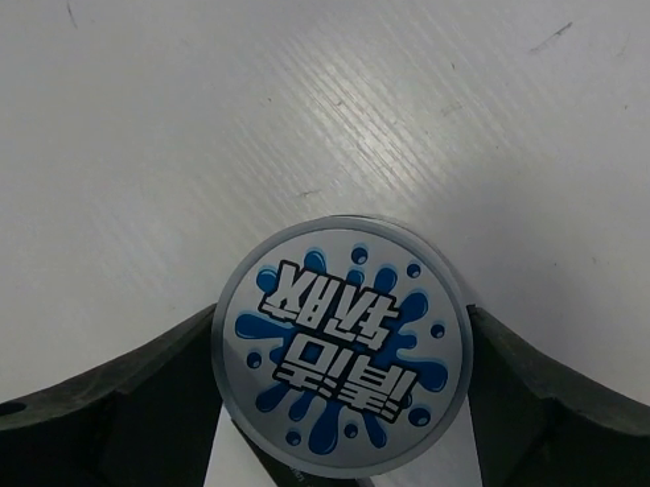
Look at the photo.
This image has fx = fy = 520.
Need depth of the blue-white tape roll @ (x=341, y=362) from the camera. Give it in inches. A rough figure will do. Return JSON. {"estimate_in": 5}
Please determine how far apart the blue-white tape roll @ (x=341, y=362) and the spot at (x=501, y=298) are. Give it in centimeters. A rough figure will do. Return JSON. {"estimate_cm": 8}
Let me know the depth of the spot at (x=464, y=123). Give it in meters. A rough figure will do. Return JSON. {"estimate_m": 0.18}
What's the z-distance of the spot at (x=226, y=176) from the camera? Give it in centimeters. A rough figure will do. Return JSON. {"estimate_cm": 20}
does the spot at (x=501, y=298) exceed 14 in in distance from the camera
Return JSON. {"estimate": false}
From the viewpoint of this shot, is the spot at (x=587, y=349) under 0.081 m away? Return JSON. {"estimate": false}
